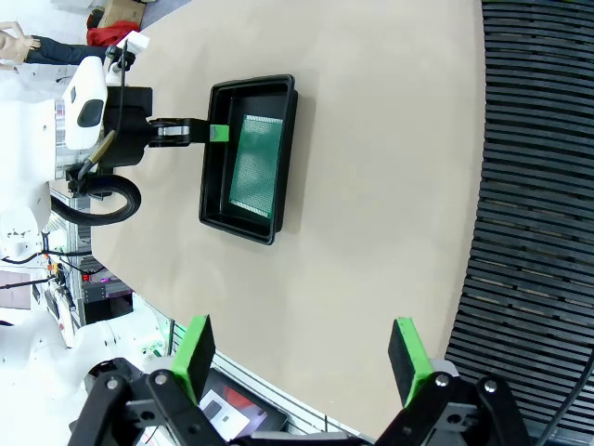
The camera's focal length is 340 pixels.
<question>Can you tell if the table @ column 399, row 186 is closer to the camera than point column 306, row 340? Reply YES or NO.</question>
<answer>YES</answer>
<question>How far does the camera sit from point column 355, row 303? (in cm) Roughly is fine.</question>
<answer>34 centimetres</answer>
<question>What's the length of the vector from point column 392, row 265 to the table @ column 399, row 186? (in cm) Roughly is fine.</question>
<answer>8 centimetres</answer>
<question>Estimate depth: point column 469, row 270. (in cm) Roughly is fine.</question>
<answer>25 centimetres</answer>
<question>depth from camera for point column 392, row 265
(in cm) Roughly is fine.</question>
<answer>31 centimetres</answer>
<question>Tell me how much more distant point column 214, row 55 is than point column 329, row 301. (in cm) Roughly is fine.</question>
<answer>9 centimetres</answer>
